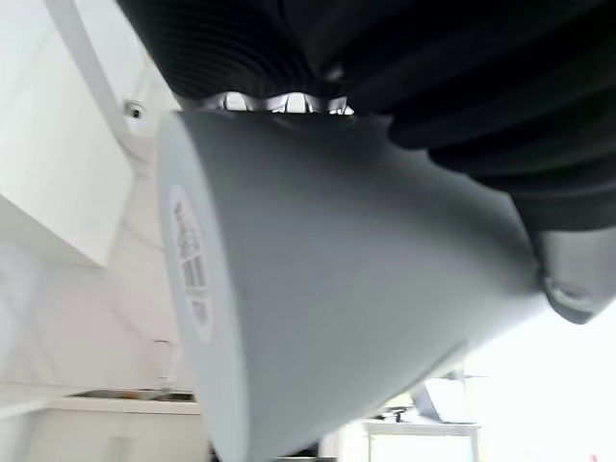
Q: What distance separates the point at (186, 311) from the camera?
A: 10.1 cm
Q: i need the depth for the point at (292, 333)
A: 6.9 cm
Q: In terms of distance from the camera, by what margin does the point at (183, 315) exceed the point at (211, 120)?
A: 3.4 cm
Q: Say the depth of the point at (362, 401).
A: 8.3 cm
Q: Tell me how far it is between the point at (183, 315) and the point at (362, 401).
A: 6.6 cm
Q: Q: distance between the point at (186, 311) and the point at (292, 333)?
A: 4.9 cm
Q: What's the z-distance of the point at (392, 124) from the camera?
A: 6.6 cm
